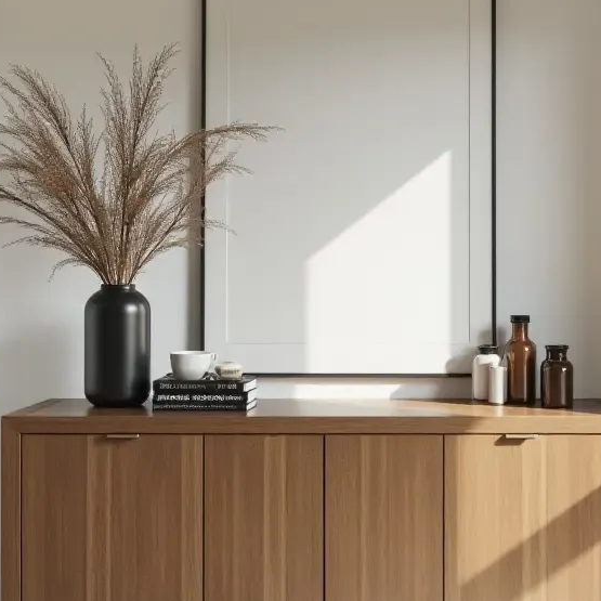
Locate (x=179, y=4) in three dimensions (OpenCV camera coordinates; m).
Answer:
(-0.37, -0.90, 3.43)

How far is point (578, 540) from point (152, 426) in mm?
1172

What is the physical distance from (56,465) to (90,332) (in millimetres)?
374

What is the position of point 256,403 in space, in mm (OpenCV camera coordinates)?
(-128, 297, 3281)

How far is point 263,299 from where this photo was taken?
341 centimetres

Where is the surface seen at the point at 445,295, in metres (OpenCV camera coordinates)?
(0.44, -0.02, 3.39)

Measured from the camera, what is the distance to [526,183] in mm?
3401

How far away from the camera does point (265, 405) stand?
10.7 feet

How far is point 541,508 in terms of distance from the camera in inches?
117

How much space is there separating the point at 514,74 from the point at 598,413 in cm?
107

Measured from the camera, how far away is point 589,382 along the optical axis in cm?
341

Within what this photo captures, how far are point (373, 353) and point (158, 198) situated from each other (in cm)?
80

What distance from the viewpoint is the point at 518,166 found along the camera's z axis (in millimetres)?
3403

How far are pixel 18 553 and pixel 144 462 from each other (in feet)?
1.35

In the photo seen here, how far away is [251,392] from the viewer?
3.13 metres

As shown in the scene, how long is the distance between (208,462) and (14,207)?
1053mm

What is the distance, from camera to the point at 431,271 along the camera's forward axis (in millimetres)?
3391

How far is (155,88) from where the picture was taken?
3300 mm
